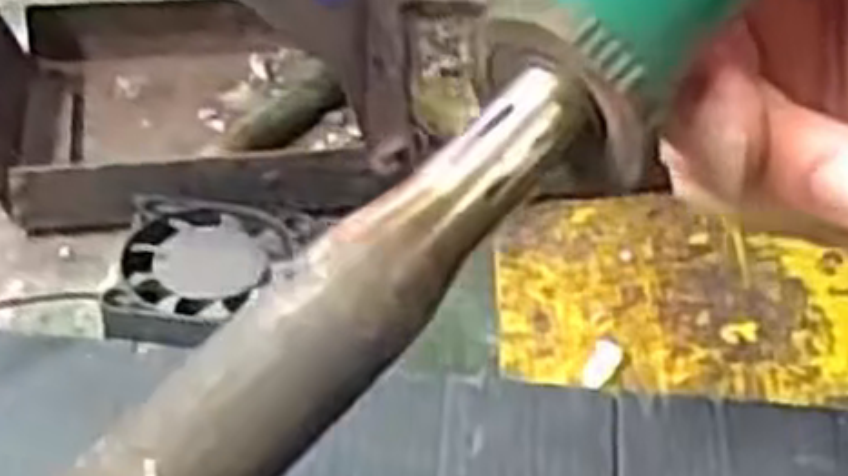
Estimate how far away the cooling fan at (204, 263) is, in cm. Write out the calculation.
Opposite edges: (123, 242), (306, 242)
Actual span ≈ 4.0 cm
Span in pixels = 306 - 123 = 183 px
Focal length ≈ 1450 px
Distance = focal length · actual span / span in pixels = 1450 · 4.0 / 183 = 31.7 cm
